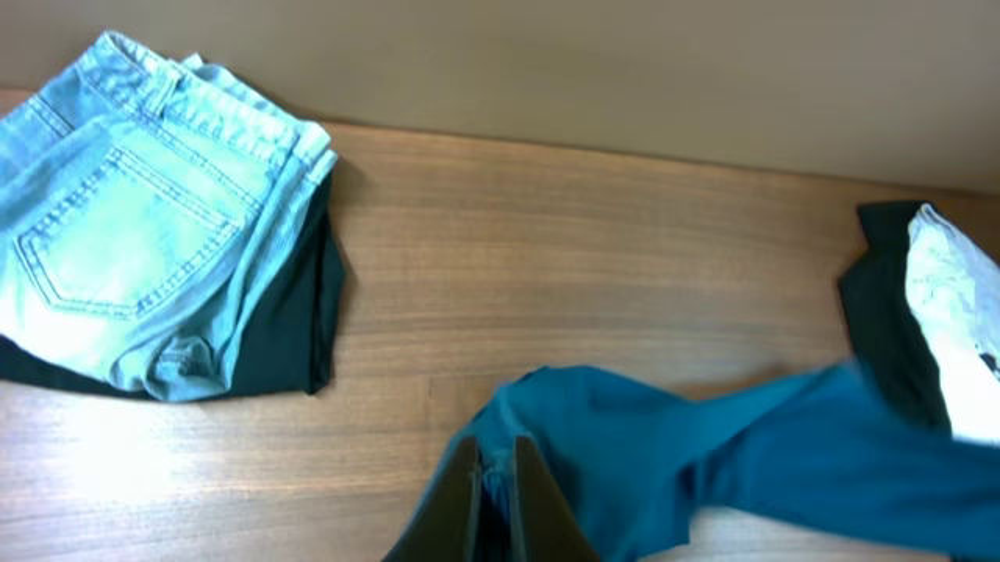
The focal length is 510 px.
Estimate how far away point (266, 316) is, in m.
0.434
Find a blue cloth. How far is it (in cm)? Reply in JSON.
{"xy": [792, 451], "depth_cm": 51.3}
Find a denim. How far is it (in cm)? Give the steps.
Position in the image: (161, 169)
Edge pixels: (63, 365), (203, 64)
Apparent span = √((203 − 63)² + (365 − 64)²) = 332 px
Real span ≈ 28.0 cm
Distance from the camera = focal length × real span ÷ apparent span = 510 × 28.0 ÷ 332 = 43.0 cm
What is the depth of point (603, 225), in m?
0.603
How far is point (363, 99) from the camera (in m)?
0.524
